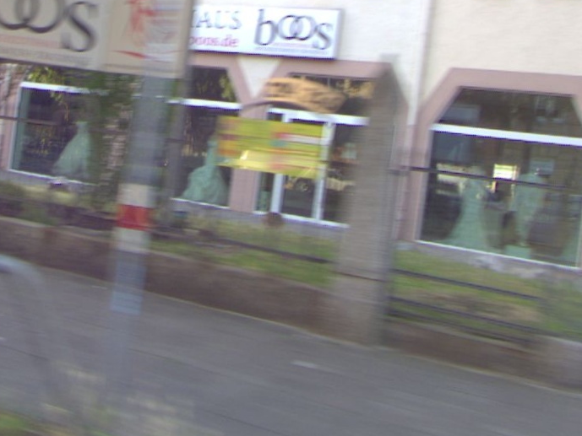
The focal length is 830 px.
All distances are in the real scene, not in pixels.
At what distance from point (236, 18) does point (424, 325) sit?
1321 centimetres

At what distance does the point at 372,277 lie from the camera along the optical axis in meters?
6.39

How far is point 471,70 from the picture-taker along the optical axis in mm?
16936

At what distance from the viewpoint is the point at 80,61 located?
8.94m

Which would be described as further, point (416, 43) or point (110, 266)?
point (416, 43)

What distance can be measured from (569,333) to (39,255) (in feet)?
14.4

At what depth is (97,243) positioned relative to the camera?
731 centimetres

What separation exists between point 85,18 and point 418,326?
195 inches

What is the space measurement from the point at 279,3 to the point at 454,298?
475 inches

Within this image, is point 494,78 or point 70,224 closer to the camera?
point 70,224

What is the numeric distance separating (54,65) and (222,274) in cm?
354

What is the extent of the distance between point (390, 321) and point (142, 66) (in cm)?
403

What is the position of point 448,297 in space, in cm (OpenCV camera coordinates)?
(127, 63, 747)

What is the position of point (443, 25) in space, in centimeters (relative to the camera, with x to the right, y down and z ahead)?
(292, -368, 1711)

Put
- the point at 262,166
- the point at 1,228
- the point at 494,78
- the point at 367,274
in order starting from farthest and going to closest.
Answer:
the point at 494,78 > the point at 1,228 > the point at 262,166 > the point at 367,274

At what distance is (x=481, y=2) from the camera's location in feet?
55.3

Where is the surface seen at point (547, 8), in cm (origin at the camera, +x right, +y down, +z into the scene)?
(466, -378, 1646)

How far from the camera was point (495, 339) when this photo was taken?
248 inches

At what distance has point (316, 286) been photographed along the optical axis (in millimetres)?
6594

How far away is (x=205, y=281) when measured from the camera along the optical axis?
274 inches

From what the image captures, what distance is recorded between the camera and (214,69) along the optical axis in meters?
18.9

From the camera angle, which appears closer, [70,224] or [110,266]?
[110,266]

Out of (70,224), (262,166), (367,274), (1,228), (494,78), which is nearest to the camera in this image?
(367,274)
